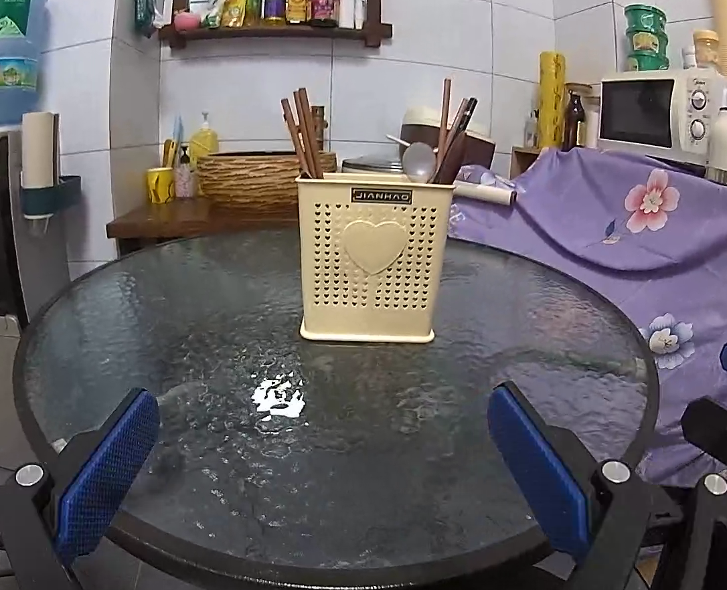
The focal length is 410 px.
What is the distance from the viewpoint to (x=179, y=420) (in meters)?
0.27

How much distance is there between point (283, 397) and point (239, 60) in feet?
4.12

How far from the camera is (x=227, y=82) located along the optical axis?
1.18 m

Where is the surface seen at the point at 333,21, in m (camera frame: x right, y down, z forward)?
(-0.075, -0.848, 1.070)

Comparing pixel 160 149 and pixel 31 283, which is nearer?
pixel 31 283

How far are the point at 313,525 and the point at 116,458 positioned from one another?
0.15m

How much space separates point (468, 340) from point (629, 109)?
3.301 feet

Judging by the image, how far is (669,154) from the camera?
79.9cm

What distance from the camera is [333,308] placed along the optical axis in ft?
1.29

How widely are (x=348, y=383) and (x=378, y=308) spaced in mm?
86

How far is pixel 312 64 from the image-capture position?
1.21 m

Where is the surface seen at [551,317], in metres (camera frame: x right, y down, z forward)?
(0.239, 0.031, 0.482)

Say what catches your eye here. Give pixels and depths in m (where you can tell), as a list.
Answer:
- metal spoon (418, 160): 0.398 m
- woven basin (246, 178): 0.918 m
- cream perforated utensil holder (371, 259): 0.371 m
- round glass table (192, 342)
- microwave (653, 110): 0.823 m
- purple floral cloth (693, 235)

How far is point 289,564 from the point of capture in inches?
6.83

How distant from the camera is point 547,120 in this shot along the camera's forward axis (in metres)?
1.23

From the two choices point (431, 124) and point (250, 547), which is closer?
point (250, 547)

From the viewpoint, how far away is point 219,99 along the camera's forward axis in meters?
1.20

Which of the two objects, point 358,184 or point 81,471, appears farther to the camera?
point 358,184
